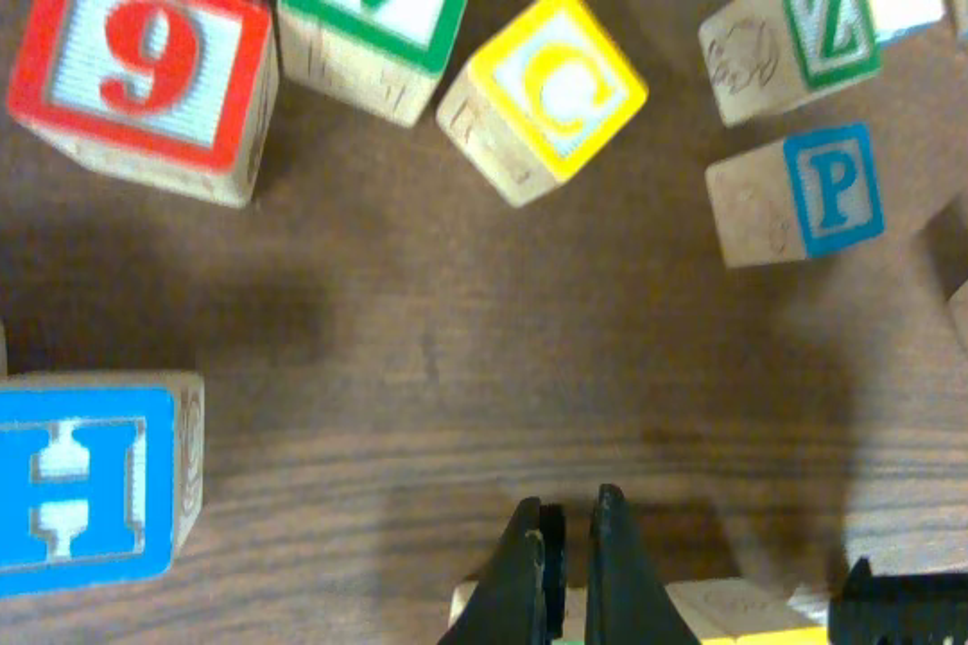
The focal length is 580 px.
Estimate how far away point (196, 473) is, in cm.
11.5
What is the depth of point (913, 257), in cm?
20.8
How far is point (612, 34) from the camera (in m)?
0.161
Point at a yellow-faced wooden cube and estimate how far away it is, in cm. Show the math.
Position in the image: (547, 92)
Opposite edges: (472, 160), (610, 39)
Apparent size = √((610 - 472)² + (160 - 39)²) = 184 px
Physical size ≈ 4.1 cm
Depth = focal length × physical size / apparent size = 580 × 4.1 / 184 = 12.9 cm
